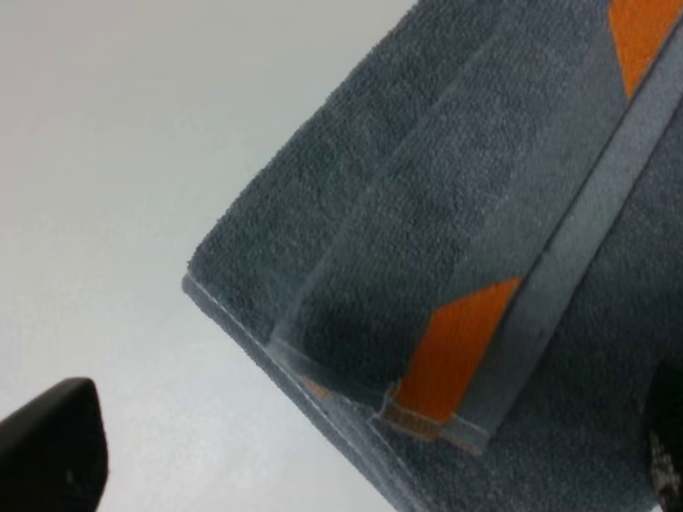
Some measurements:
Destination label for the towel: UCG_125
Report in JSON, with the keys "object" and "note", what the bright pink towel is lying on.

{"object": "towel", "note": "The towel is dark grey, not bright pink; it is lying on a pale, smooth surface."}

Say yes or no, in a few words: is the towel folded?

Yes, it is folded.

What distance is the towel near column 427, row 213 from the camera at (centimeters)?

18.5 centimetres

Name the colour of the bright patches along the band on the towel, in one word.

Orange

Can you tell how far the surface at column 252, row 493 is from the camera (centimeters)?

23.5 centimetres

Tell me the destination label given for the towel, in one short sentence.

The towel's destination label is UCG_125.

